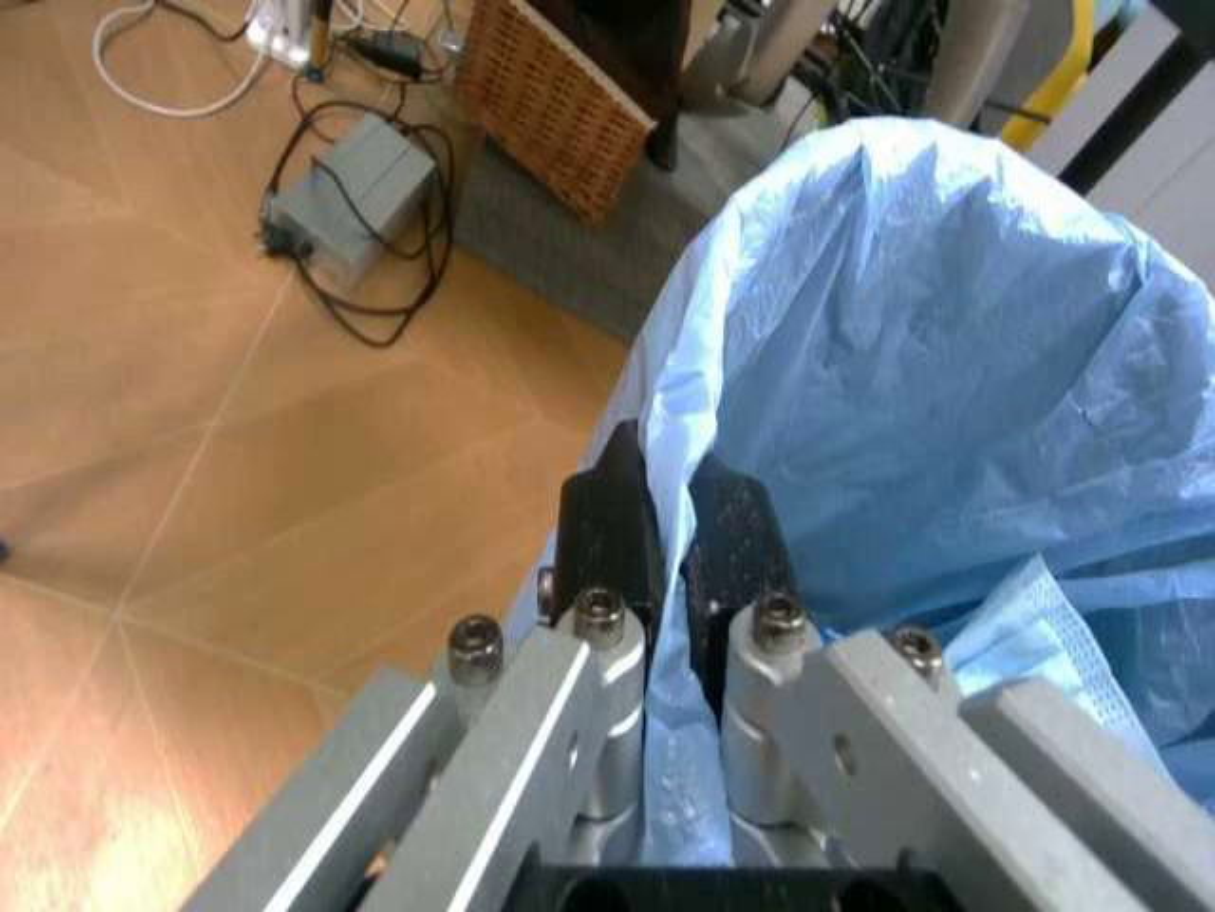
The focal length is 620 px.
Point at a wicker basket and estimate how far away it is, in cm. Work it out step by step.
Position in the image: (528, 86)
Edge pixels: (505, 147), (586, 57)
Size in the image = sqrt((586 - 505)^2 + (147 - 57)^2) = 121 px
Physical size ≈ 17.8 cm
Depth = focal length * physical size / size in the image = 620 * 17.8 / 121 = 91.2 cm
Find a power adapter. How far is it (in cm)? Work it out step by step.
Position in the image: (393, 52)
Edge pixels: (359, 54), (422, 54)
Size in the image = 422 - 359 = 63 px
Physical size ≈ 11.7 cm
Depth = focal length * physical size / size in the image = 620 * 11.7 / 63 = 115.1 cm
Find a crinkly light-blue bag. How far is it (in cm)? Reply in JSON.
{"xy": [955, 365], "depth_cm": 17.9}
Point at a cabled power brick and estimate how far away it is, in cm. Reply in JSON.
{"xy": [382, 170], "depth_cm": 98.0}
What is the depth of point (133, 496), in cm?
67.9
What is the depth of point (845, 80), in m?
1.838
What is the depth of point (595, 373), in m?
1.067
